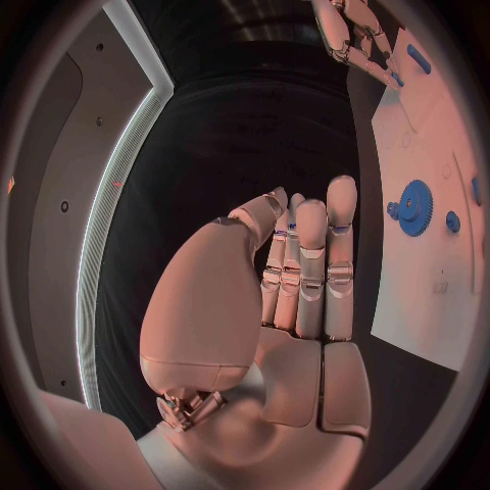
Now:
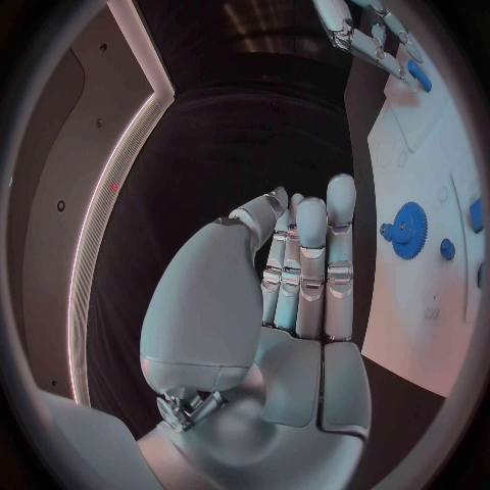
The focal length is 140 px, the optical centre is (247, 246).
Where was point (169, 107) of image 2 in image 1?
[169, 101]
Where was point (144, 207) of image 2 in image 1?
[148, 202]
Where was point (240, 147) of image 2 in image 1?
[243, 136]
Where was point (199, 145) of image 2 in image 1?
[201, 137]
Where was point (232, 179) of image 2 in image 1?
[235, 168]
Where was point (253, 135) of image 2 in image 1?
[256, 123]
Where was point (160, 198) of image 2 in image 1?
[164, 192]
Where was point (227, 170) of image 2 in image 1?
[230, 160]
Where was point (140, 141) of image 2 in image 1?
[141, 137]
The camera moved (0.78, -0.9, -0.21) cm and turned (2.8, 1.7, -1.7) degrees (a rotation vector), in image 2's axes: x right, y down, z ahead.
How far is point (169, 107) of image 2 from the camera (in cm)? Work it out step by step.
In image 1: (169, 101)
Lens distortion: too large to triangulate
Depth ≈ 93.6 cm
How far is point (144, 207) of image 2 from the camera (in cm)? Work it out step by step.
In image 1: (148, 202)
Lens distortion: too large to triangulate
Depth ≈ 76.9 cm
